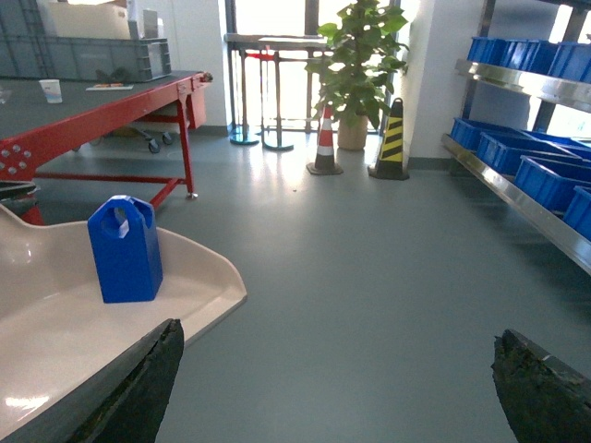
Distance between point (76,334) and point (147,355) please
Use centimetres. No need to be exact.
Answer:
26
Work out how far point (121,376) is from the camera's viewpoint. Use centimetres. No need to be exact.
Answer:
7
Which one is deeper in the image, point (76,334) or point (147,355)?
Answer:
point (76,334)
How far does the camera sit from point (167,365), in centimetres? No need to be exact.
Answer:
9
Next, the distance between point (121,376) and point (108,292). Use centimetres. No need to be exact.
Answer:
28
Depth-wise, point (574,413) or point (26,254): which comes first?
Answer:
point (574,413)
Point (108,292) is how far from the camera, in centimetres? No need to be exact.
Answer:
32
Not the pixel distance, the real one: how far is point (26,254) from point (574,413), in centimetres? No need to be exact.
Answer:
39
